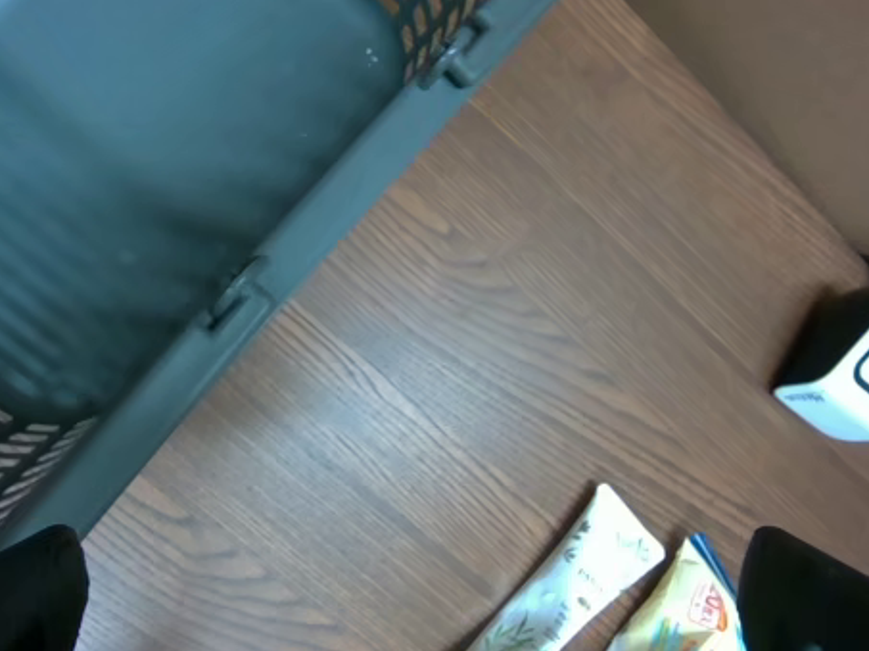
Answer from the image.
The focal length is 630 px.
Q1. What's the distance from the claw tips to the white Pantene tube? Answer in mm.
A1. Estimated at 440mm.

